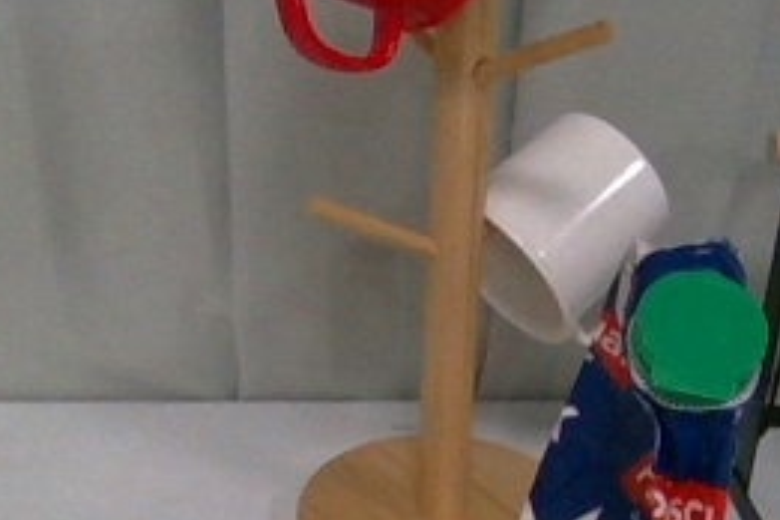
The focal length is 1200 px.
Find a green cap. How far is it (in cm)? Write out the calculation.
Pixel: (697, 327)
Endpoints: (629, 337), (766, 337)
Size in the image = 766 - 629 = 137 px
True size ~ 3.0 cm
Distance from the camera = focal length * true size / size in the image = 1200 * 3.0 / 137 = 26.3 cm
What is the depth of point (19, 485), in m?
0.565
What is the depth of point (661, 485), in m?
0.279
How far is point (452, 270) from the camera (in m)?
0.454
